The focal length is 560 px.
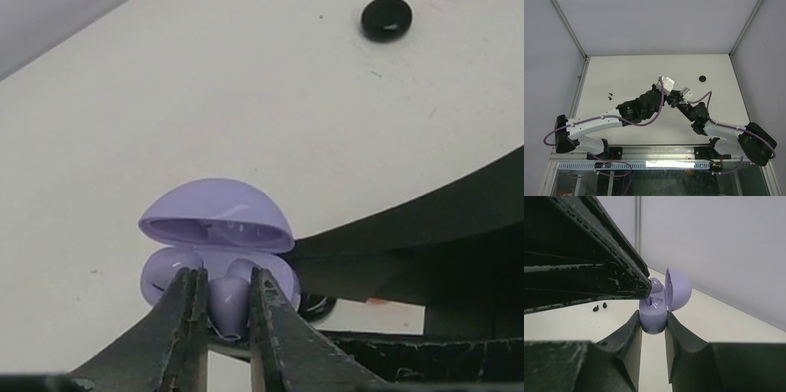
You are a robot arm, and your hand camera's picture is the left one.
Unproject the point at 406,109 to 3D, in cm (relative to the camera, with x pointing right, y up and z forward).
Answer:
(13.0, 7.7, 51.5)

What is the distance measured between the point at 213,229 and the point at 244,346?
3.8cm

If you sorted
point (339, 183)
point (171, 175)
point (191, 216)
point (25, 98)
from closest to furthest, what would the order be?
point (191, 216)
point (339, 183)
point (171, 175)
point (25, 98)

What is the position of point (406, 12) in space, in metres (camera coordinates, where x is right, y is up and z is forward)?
(0.139, 0.178, 0.552)

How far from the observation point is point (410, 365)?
0.459ft

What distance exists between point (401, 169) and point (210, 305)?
358 millimetres

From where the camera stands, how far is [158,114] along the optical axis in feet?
1.851

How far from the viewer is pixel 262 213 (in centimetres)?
16.0

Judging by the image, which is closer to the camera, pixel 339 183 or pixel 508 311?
pixel 508 311

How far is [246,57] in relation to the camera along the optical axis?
0.582 m

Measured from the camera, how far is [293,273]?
16.8 centimetres

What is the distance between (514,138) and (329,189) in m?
0.160

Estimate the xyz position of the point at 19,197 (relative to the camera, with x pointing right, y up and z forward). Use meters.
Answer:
(-0.242, -0.002, 0.543)

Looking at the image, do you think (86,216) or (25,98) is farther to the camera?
(25,98)

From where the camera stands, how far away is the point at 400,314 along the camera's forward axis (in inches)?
16.70

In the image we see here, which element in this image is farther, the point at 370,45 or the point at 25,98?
the point at 25,98

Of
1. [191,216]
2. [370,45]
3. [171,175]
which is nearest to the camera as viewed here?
[191,216]

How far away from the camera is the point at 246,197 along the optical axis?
6.37 inches

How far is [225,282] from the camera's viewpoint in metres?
0.158

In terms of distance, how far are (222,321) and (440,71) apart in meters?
0.439

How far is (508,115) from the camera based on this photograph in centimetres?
49.4

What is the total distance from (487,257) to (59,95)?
0.549 m

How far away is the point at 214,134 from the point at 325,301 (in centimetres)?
20.4
